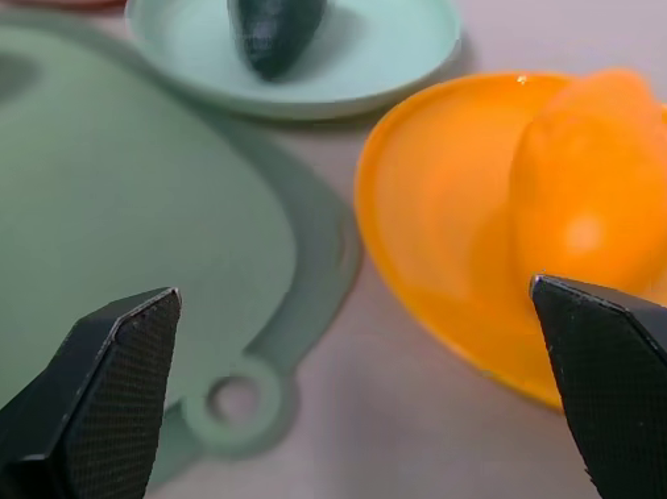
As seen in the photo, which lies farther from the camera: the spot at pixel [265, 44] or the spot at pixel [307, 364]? The spot at pixel [265, 44].
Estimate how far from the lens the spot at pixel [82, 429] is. 59 mm.
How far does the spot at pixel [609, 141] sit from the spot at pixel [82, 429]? 193 mm.
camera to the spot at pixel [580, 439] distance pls 86 mm.
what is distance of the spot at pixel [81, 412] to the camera 59 mm.
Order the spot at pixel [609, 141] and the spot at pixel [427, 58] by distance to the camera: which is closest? The spot at pixel [609, 141].
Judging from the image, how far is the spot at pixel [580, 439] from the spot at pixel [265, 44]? 244 mm.
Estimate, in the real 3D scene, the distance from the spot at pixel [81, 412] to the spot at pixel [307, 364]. 131 mm.
